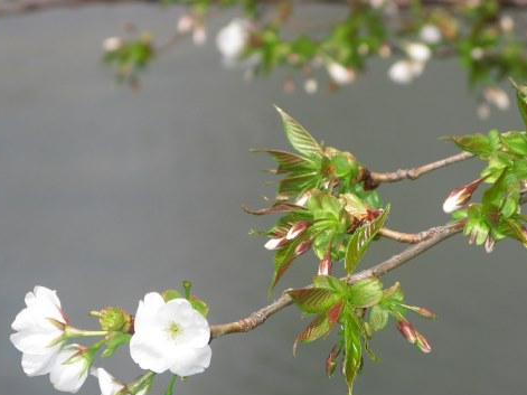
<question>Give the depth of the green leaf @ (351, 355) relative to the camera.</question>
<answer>The depth is 49.3 centimeters.</answer>
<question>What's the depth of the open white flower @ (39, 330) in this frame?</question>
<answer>Around 51.3 centimeters.</answer>
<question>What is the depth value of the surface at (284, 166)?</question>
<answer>55.6 centimeters from the camera.</answer>
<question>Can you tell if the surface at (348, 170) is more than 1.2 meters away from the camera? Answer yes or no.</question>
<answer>No</answer>
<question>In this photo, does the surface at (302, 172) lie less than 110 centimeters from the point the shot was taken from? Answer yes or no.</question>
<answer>Yes</answer>
